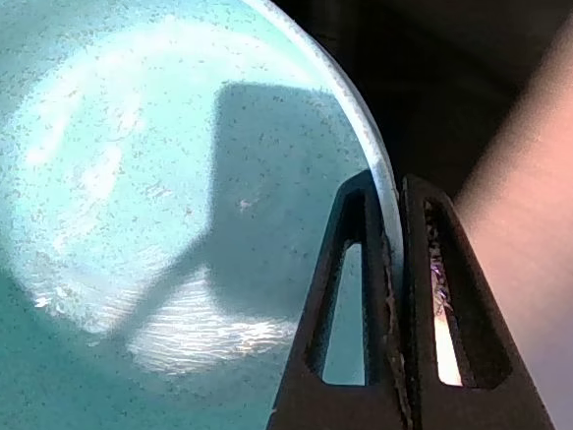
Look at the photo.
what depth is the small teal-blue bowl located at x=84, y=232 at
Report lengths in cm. 17.1 centimetres
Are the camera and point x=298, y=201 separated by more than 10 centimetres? Yes
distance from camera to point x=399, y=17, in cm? 21.3 centimetres
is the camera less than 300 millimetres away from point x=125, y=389 Yes
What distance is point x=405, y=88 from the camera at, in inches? 8.4 inches
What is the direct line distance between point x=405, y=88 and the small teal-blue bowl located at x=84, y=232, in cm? 11.3 centimetres
